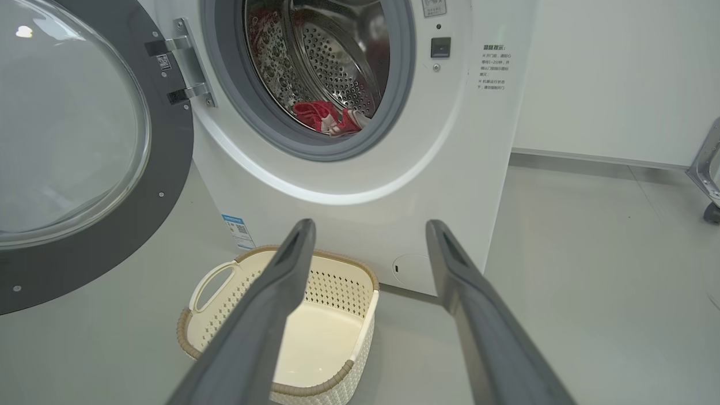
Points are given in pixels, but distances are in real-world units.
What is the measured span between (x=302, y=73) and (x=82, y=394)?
791 mm

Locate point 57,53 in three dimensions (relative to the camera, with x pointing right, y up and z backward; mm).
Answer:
(-312, 154, -284)

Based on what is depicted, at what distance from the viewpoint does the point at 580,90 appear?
2.372 ft

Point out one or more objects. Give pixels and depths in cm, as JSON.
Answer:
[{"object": "white wall", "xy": [613, 70], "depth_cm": 67.4}, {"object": "small blue label", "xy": [237, 229], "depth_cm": 61.4}]

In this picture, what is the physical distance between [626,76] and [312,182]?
2.574ft

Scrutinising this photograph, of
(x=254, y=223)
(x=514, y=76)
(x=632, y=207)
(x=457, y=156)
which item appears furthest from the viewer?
(x=632, y=207)

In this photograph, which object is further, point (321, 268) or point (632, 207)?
point (632, 207)

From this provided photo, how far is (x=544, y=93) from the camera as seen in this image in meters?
0.757

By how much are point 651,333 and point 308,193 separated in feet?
2.095

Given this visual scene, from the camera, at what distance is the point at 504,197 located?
79.5 centimetres

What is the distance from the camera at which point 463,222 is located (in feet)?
1.328

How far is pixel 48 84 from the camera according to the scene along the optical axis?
0.280 meters

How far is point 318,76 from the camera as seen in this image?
2.452 ft

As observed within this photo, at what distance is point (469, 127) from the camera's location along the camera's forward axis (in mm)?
329

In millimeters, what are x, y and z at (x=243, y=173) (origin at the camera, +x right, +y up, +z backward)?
(-206, 51, -503)

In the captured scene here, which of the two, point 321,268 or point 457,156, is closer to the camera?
point 457,156

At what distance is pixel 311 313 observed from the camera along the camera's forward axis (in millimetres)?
537

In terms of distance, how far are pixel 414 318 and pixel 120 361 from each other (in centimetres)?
54.5
